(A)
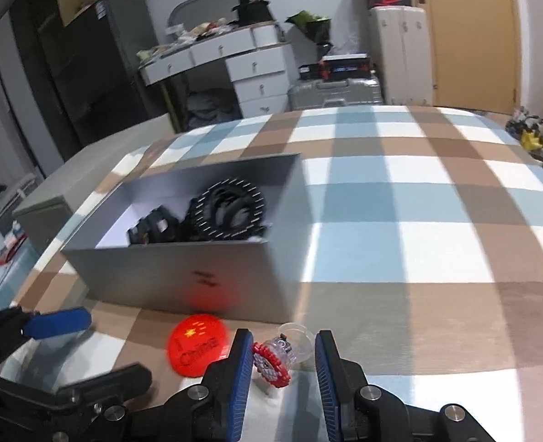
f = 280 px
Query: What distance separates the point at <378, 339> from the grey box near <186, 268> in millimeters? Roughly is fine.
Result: 112 millimetres
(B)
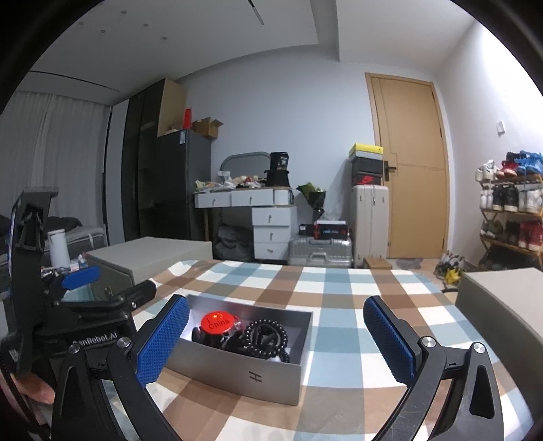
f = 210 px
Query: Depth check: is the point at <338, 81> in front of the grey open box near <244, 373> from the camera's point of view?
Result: No
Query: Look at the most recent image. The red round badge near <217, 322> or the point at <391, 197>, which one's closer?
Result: The red round badge near <217, 322>
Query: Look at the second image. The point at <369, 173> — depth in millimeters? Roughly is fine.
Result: 1601 millimetres
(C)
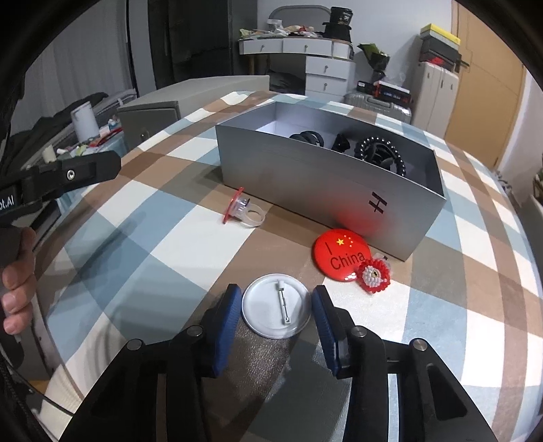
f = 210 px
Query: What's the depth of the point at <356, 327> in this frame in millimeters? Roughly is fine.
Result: 71 millimetres
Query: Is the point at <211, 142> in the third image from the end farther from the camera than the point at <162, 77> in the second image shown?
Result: No
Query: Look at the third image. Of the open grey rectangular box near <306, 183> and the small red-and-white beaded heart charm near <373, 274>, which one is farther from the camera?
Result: The open grey rectangular box
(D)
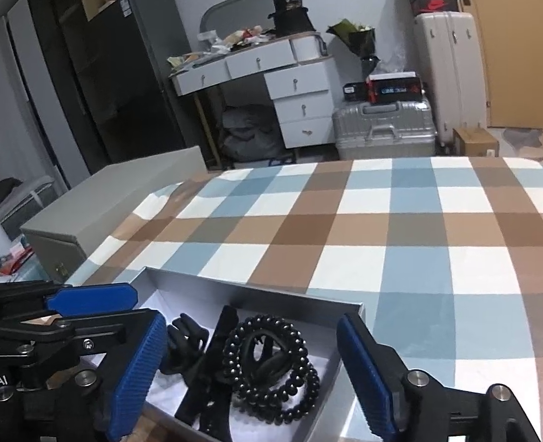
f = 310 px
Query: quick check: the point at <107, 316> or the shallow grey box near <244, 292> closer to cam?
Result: The point at <107, 316>
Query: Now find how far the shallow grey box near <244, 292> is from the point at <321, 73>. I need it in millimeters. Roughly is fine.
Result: 1541 millimetres
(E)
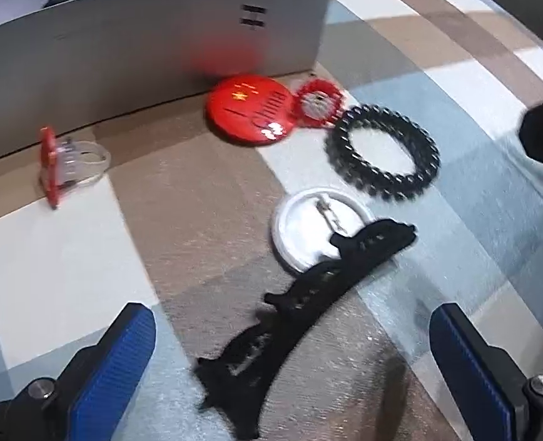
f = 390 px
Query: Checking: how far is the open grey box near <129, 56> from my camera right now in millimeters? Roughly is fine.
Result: 144 millimetres
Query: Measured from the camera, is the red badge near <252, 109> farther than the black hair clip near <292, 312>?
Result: Yes
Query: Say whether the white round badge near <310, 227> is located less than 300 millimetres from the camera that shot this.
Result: Yes
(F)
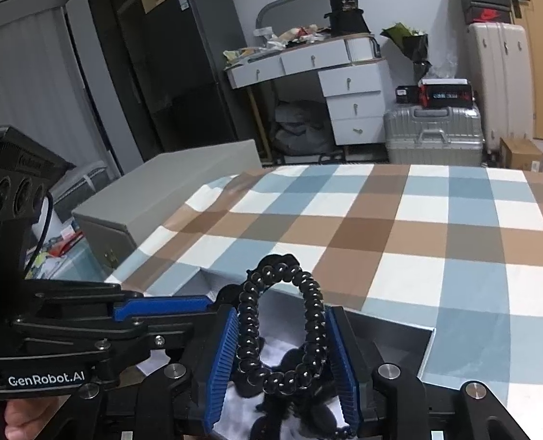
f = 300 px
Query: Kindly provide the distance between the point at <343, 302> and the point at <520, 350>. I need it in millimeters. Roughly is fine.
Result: 157 millimetres
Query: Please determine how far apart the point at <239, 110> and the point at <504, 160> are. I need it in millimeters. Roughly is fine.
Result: 1679 millimetres
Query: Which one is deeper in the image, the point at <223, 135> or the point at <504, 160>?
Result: The point at <223, 135>
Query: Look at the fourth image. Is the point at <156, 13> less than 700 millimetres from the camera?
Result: No
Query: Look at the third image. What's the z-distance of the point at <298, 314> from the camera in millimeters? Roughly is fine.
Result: 113 millimetres
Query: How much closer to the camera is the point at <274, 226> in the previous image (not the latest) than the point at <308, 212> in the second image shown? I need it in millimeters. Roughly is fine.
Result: 1961 millimetres
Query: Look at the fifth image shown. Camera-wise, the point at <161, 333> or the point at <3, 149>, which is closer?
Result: The point at <161, 333>
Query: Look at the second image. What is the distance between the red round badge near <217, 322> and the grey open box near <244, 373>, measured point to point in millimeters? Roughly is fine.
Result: 87 millimetres
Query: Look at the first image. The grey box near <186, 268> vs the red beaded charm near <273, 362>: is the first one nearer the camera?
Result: No
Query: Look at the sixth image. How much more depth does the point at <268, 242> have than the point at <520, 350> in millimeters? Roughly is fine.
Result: 224 millimetres
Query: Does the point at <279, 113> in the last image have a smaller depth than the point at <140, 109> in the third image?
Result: No
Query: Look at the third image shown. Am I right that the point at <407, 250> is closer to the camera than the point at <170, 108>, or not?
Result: Yes
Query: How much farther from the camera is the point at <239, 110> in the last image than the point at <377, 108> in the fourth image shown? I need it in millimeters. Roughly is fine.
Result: 750 millimetres
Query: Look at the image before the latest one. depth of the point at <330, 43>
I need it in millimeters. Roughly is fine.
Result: 219 millimetres
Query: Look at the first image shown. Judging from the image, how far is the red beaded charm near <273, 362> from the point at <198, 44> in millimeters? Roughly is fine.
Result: 1824 millimetres
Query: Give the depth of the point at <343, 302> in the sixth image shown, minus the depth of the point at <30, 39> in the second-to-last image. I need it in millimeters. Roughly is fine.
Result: 131 millimetres
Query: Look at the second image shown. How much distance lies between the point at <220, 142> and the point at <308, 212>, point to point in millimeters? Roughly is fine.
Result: 1329 millimetres
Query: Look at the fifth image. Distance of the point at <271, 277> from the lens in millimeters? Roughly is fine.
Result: 136 millimetres
